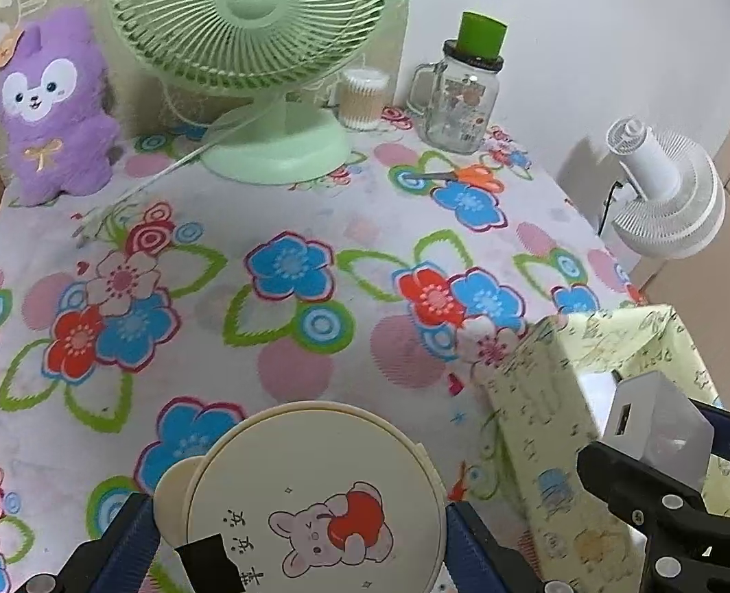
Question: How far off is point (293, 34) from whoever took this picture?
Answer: 0.275 meters.

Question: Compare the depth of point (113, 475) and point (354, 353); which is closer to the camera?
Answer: Point (113, 475).

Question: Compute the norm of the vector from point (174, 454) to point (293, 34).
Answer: 0.319 meters.

